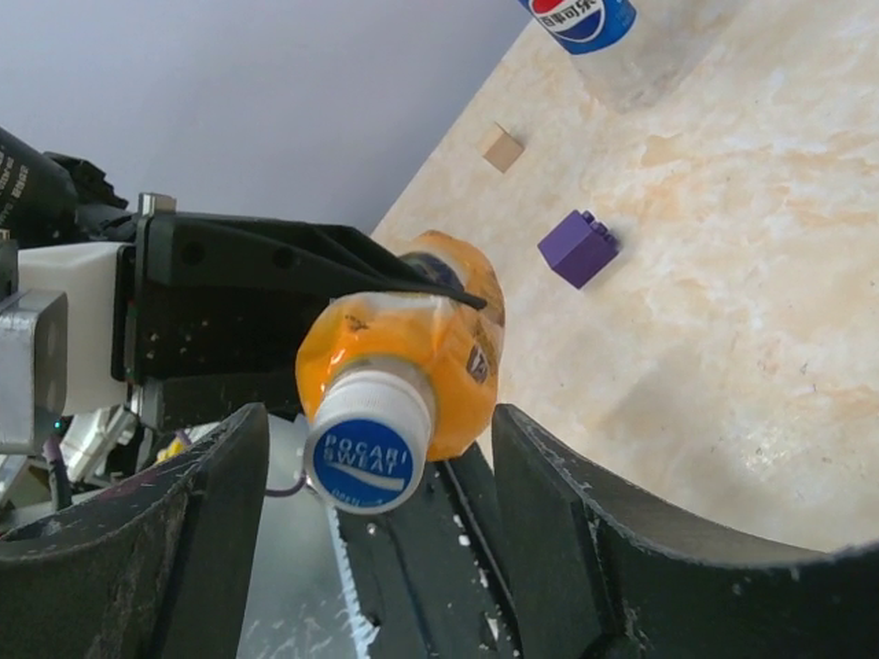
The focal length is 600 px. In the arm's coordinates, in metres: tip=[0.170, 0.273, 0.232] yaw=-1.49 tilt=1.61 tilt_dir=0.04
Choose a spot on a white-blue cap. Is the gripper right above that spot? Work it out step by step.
White-blue cap: pixel (366, 446)
Going straight down, the gripper lands at: (381, 415)
Offset right in the image ≈ -0.002 m
Offset up in the image ≈ -0.010 m
Image right, in the arm's axes = (cos(yaw), sin(yaw)) = (cos(-1.49), sin(-1.49)) = (0.081, -0.997)
Image up, in the arm's axes = (-sin(yaw), cos(yaw)) = (0.997, 0.081)
Move = offset right * image right + offset up * image up = -0.002 * (0.081, -0.997) + (-0.010) * (0.997, 0.081) = (-0.010, 0.001) m
Goal = tip + move = (0.170, 0.273) + (-0.010, 0.001) = (0.160, 0.274) m
Length of the move = sqrt((-0.010)^2 + 0.001^2) = 0.010 m
Lined up (within 0.02 m)? 0.010 < 0.02, so yes
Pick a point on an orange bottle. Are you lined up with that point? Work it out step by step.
Orange bottle: pixel (398, 356)
Going straight down, the gripper lands at: (381, 415)
Offset right in the image ≈ -0.002 m
Offset up in the image ≈ 0.025 m
Image right, in the arm's axes = (cos(yaw), sin(yaw)) = (cos(-1.49), sin(-1.49)) = (0.081, -0.997)
Image up, in the arm's axes = (-sin(yaw), cos(yaw)) = (0.997, 0.081)
Move = offset right * image right + offset up * image up = -0.002 * (0.081, -0.997) + 0.025 * (0.997, 0.081) = (0.025, 0.004) m
Goal = tip + move = (0.170, 0.273) + (0.025, 0.004) = (0.195, 0.277) m
Length of the move = sqrt(0.025^2 + 0.004^2) = 0.025 m
Lined up (within 0.02 m)? 0.025 >= 0.02, so no
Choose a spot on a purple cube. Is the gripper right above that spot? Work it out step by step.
Purple cube: pixel (580, 246)
Going straight down, the gripper lands at: (381, 415)
Offset right in the image ≈ -0.009 m (measured parallel to the ground, though from here the point appears right of the landing spot)
Offset up in the image ≈ 0.234 m
Image right, in the arm's axes = (cos(yaw), sin(yaw)) = (cos(-1.49), sin(-1.49)) = (0.081, -0.997)
Image up, in the arm's axes = (-sin(yaw), cos(yaw)) = (0.997, 0.081)
Move = offset right * image right + offset up * image up = -0.009 * (0.081, -0.997) + 0.234 * (0.997, 0.081) = (0.233, 0.028) m
Goal = tip + move = (0.170, 0.273) + (0.233, 0.028) = (0.403, 0.301) m
Length of the move = sqrt(0.233^2 + 0.028^2) = 0.235 m
Lined up (within 0.02 m)? 0.235 >= 0.02, so no
